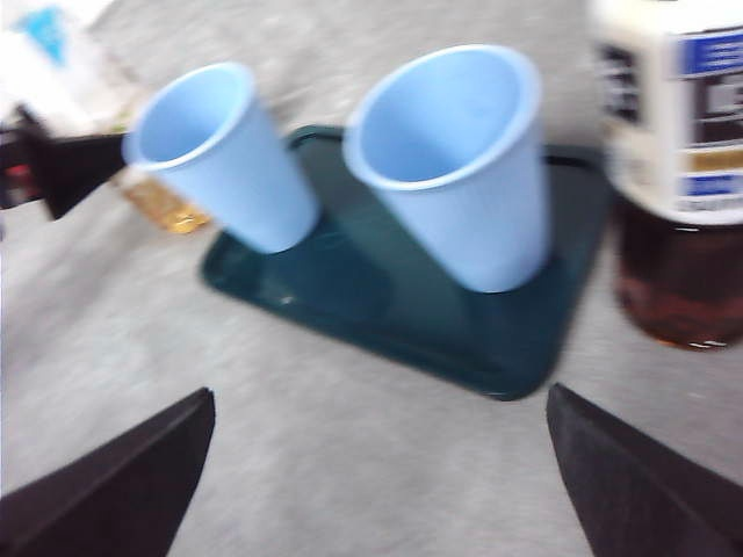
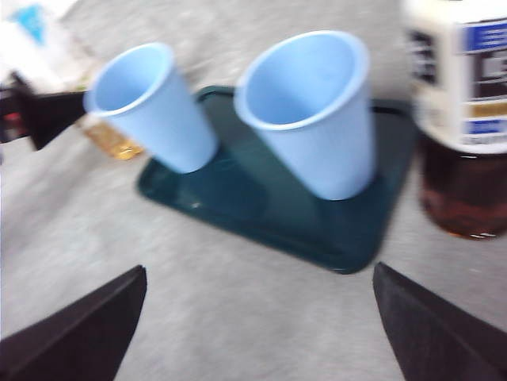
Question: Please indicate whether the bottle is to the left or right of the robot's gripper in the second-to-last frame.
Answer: Right.

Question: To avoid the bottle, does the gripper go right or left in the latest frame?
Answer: Left.

